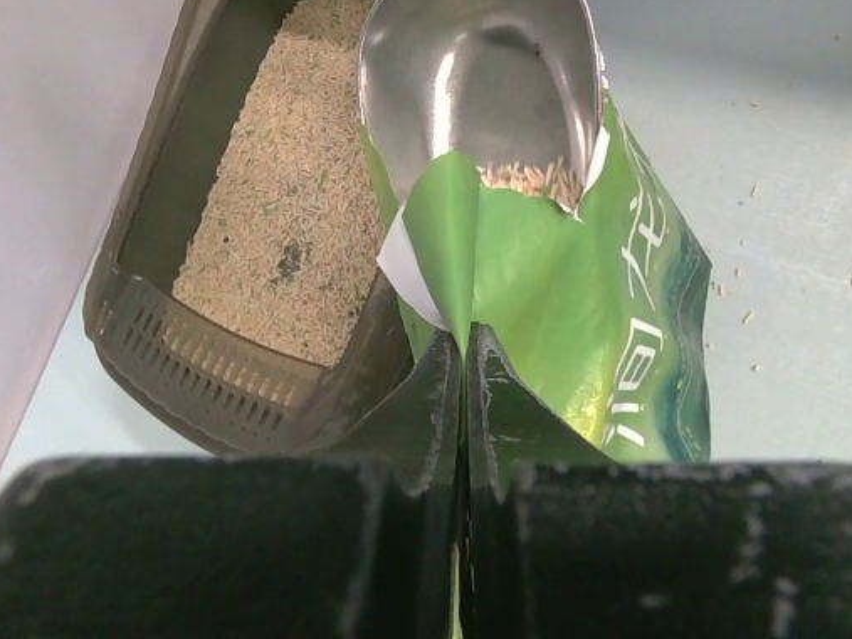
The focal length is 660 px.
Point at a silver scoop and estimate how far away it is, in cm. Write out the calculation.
Location: (479, 58)
Edge pixels: (366, 22), (586, 3)
Apparent span = √((586 - 366)² + (22 - 3)²) = 221 px
Real span ≈ 6.8 cm
Depth = focal length × real span / apparent span = 660 × 6.8 / 221 = 20.3 cm
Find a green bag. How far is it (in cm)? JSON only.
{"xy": [589, 293], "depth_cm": 19.6}
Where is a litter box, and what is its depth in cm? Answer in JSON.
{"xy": [237, 396], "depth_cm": 40.5}
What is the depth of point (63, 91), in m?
0.529
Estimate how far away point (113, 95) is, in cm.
56.9
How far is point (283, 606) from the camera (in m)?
0.034
